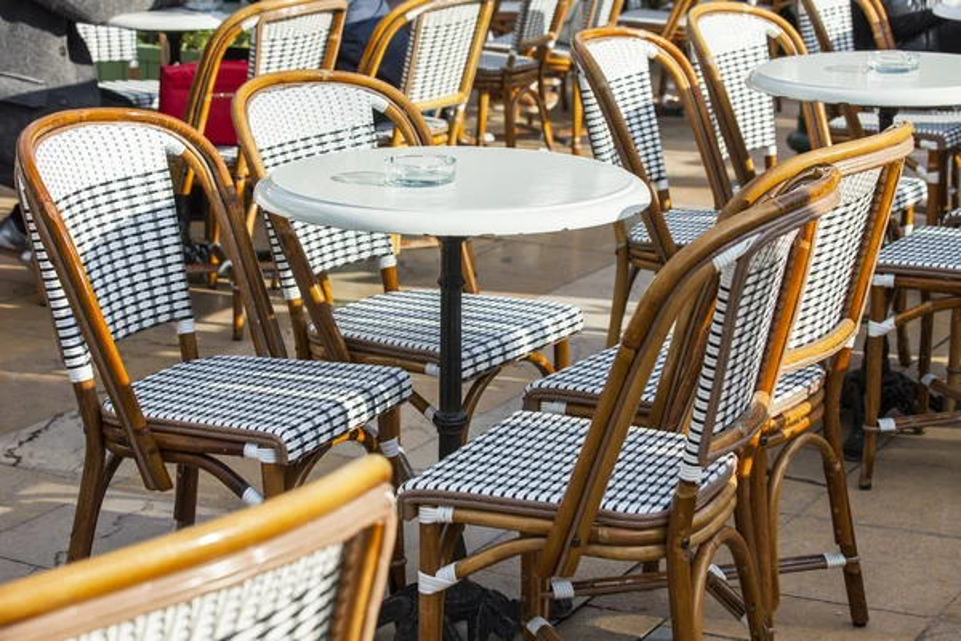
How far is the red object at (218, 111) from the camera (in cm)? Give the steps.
Opposite edges: (159, 78), (247, 78)
Real size ≈ 27.4 cm
Size in the image = 247 - 159 = 88 px
Focal length ≈ 2770 px
Depth = focal length * real size / size in the image = 2770 * 27.4 / 88 = 862.5 cm
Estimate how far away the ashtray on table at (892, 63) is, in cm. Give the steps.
Opposite edges: (867, 62), (918, 62)
Real size ≈ 14.0 cm
Size in the image = 918 - 867 = 51 px
Depth = focal length * real size / size in the image = 2770 * 14.0 / 51 = 760.4 cm
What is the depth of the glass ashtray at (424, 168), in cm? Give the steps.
Opposite edges: (384, 170), (455, 170)
Real size ≈ 12.6 cm
Size in the image = 455 - 384 = 71 px
Depth = focal length * real size / size in the image = 2770 * 12.6 / 71 = 491.6 cm
